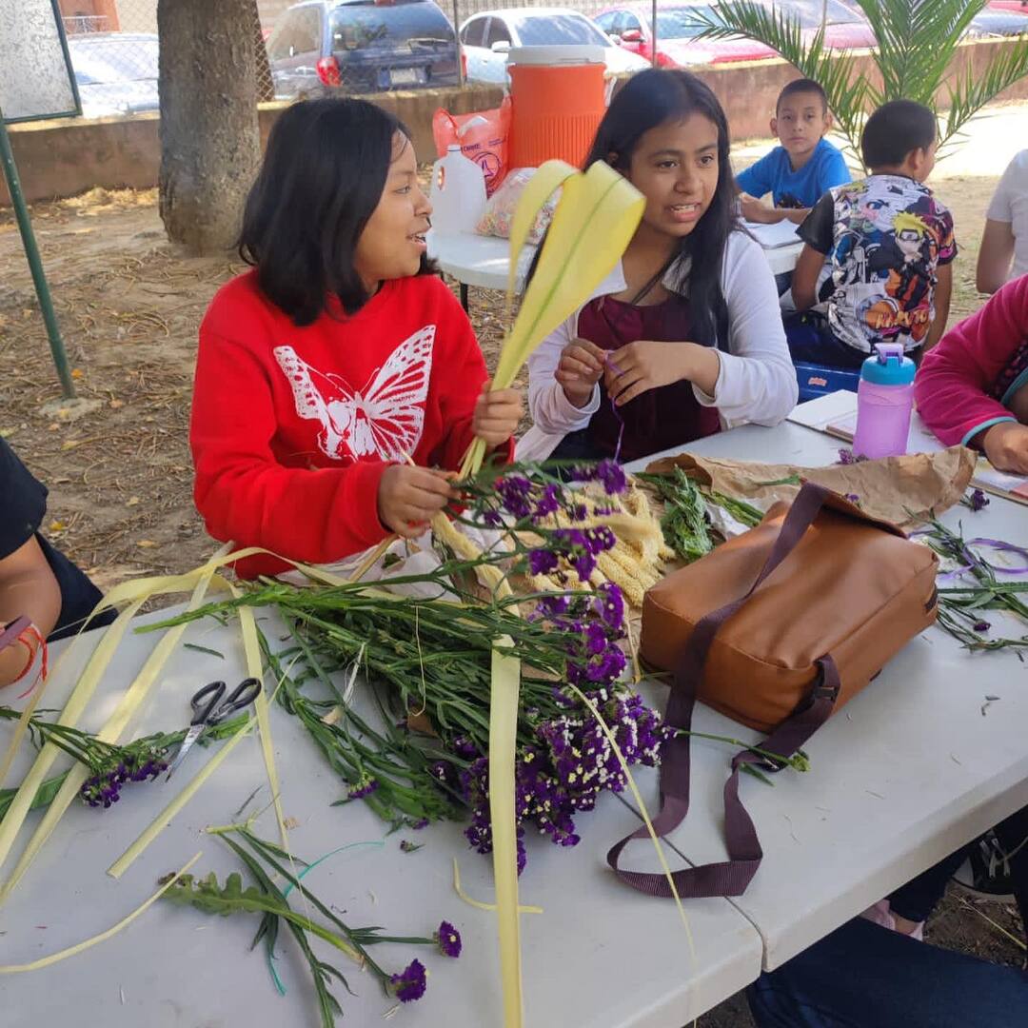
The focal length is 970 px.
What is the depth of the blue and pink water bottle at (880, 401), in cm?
182.9
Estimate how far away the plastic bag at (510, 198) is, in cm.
348.4
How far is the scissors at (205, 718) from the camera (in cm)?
126.3
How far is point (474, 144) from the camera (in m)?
3.562
